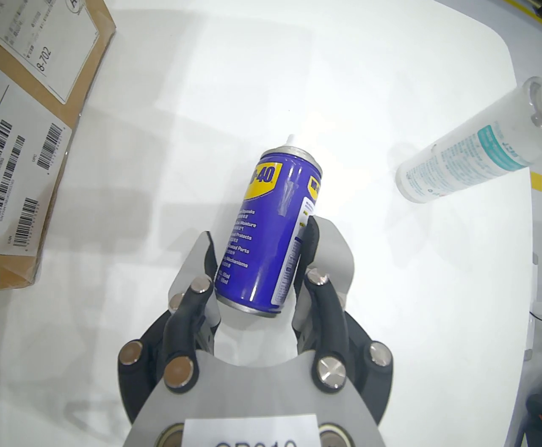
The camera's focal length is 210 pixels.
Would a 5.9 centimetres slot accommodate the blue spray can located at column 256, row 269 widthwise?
yes
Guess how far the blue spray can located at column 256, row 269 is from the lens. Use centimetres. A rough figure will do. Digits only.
10
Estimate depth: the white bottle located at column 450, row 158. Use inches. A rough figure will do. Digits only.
5
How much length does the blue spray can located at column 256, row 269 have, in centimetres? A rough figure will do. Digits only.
9
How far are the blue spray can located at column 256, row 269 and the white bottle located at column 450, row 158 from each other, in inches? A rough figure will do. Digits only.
5
